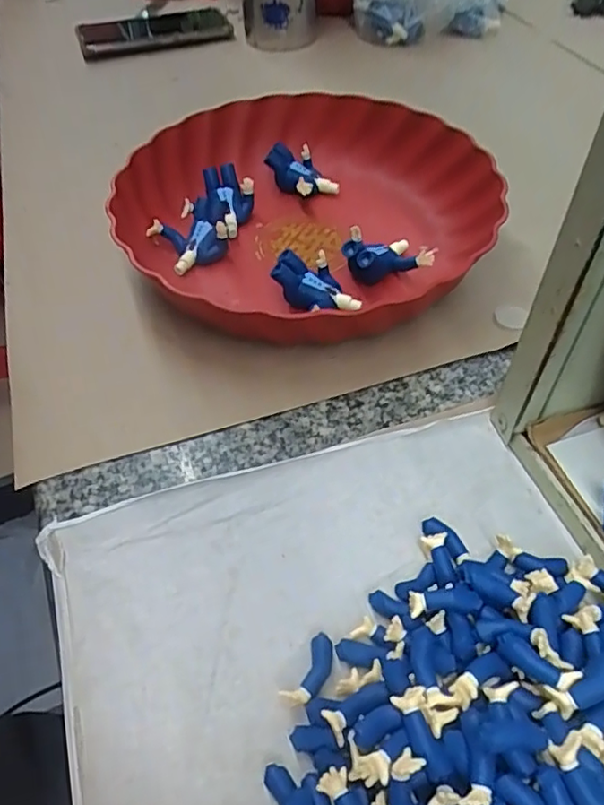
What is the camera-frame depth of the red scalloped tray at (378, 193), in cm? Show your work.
Edge pixels: (107, 218), (507, 218)
Real span across the view ≈ 26.8 cm
Apparent span = 507 − 107 = 400 px
Focal length ≈ 580 px
Depth = focal length × real span ÷ apparent span = 580 × 26.8 ÷ 400 = 38.9 cm
